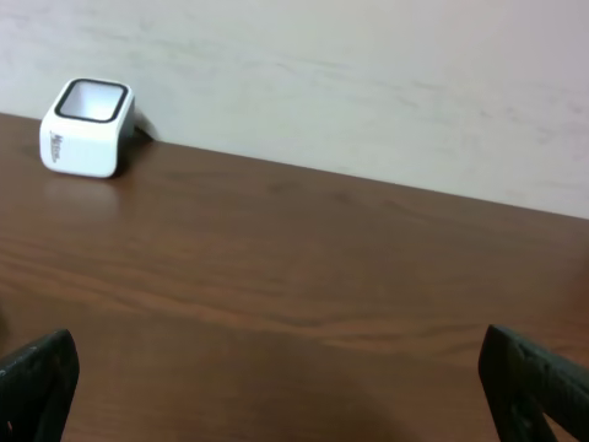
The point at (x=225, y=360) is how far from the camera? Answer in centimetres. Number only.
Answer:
28.8
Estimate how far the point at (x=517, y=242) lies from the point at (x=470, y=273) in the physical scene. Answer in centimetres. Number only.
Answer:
13.4
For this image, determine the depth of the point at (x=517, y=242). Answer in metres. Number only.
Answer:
0.542
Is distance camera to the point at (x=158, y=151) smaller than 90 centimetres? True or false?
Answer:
True
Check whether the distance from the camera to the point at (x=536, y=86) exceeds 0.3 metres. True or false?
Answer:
True
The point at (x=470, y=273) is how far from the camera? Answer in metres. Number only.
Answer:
0.456
